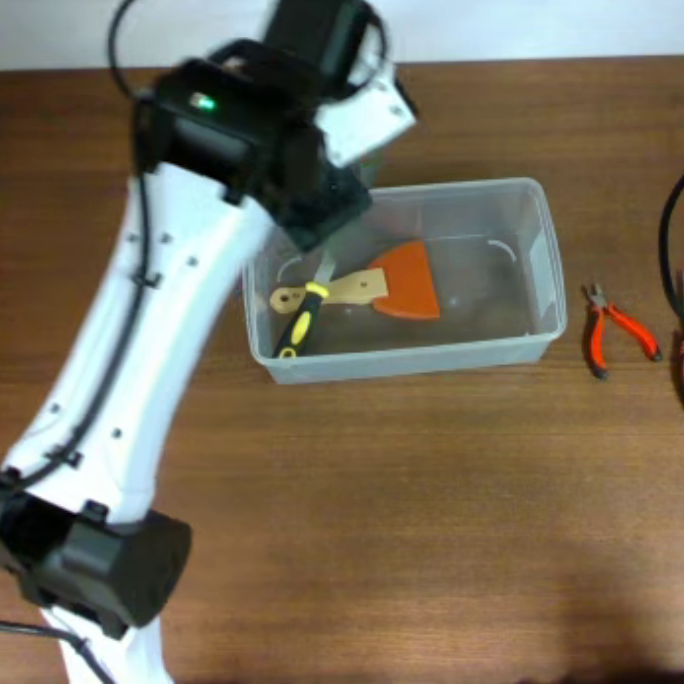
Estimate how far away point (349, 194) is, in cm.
64.2
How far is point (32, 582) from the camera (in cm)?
49.9
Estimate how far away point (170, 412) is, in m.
0.475
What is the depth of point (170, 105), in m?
0.458
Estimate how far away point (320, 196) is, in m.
0.641
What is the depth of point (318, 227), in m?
0.664
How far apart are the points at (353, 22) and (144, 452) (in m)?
0.274
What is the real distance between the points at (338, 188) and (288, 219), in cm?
4.2
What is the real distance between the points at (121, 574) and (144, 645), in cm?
18.6
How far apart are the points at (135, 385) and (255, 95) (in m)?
0.157
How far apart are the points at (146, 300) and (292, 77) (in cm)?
15.8
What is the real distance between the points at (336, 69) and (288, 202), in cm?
13.2
